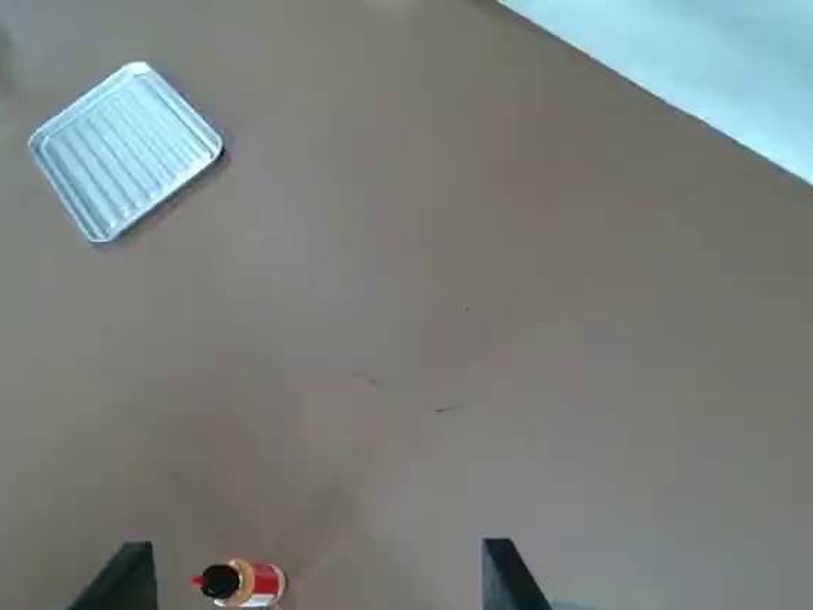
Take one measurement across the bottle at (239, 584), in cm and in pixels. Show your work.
Actual size ≈ 3.3 cm
Endpoints: (239, 558), (239, 607)
Apparent size = 607 - 558 = 49 px
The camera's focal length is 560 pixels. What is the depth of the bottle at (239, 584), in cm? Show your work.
Depth = focal length × actual size / apparent size = 560 × 3.3 / 49 = 37.7 cm
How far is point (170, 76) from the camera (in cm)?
76.1
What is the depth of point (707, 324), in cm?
46.6
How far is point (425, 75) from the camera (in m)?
0.653
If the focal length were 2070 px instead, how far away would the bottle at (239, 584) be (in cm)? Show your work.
Depth = focal length × actual size / apparent size = 2070 × 3.3 / 49 = 139.4 cm
